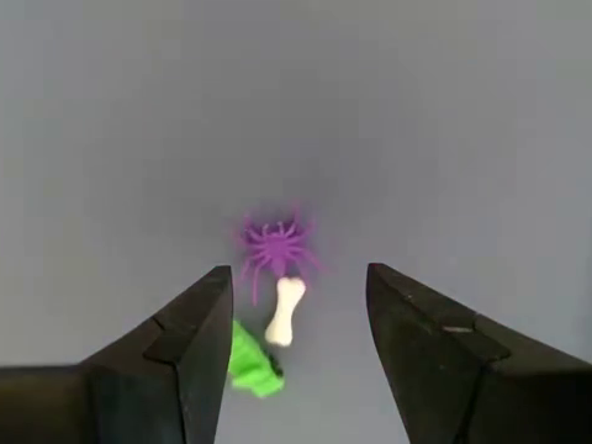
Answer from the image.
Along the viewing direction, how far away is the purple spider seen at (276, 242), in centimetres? Roughly 13 centimetres
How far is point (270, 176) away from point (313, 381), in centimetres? Roughly 8 centimetres
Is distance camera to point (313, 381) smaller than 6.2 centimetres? No
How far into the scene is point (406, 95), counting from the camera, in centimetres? Roughly 12 centimetres
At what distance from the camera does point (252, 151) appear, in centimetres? Roughly 12 centimetres
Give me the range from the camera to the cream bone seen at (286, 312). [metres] Roughly 0.13 metres
